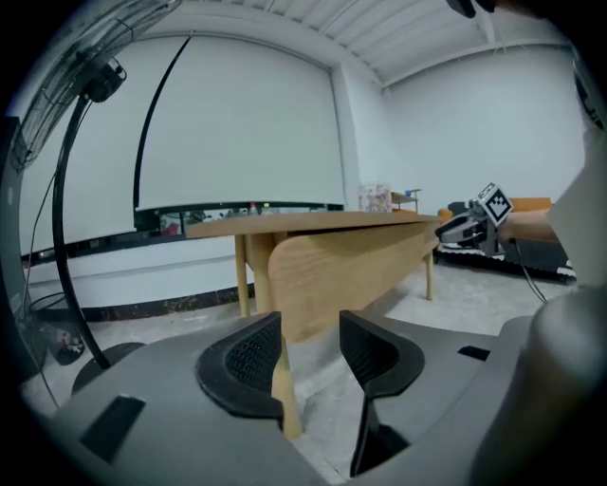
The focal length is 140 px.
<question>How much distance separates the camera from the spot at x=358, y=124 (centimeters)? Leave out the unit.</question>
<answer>121.4</answer>
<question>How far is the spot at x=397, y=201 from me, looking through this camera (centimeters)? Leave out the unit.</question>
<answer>140.2</answer>
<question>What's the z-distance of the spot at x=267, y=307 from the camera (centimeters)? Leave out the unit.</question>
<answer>17.8</answer>
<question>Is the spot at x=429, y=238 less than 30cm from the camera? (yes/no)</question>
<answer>no</answer>
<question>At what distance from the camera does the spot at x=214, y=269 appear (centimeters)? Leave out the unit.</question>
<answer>71.6</answer>
